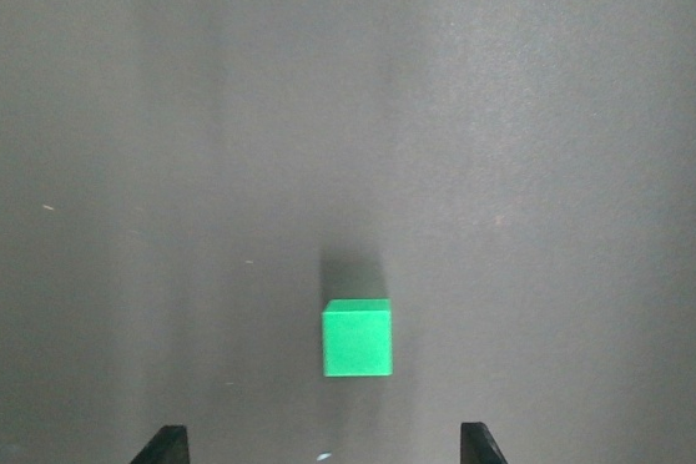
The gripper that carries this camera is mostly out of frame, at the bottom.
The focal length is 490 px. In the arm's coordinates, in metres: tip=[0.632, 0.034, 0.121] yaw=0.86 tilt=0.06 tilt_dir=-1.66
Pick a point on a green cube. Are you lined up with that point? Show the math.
Green cube: at (357, 324)
Where the gripper would land: (345, 372)
Error right in the image ~ 0.007 m
Error up in the image ~ 0.024 m
Image right, in the arm's axes = (cos(yaw), sin(yaw)) = (cos(0.86), sin(0.86)) = (0.652, 0.758)
Image up, in the arm's axes = (-sin(yaw), cos(yaw)) = (-0.758, 0.652)
Move = error right * image right + error up * image up = 0.007 * (0.652, 0.758) + 0.024 * (-0.758, 0.652) = (-0.014, 0.021) m
Goal = tip + move = (0.632, 0.034) + (-0.014, 0.021) = (0.618, 0.055) m
Length of the move = sqrt((-0.014)**2 + 0.021**2) = 0.025 m
Lined up (within 0.02 m)? 0.025 >= 0.02, so no
